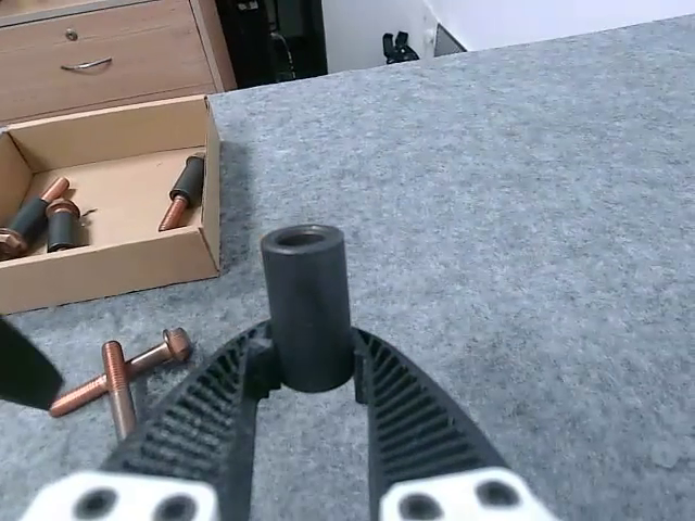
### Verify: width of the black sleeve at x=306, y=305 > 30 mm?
Nope.

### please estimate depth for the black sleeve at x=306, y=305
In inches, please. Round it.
5 in.

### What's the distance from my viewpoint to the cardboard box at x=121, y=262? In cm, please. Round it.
27 cm.

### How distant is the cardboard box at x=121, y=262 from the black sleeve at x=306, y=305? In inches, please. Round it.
8 in.

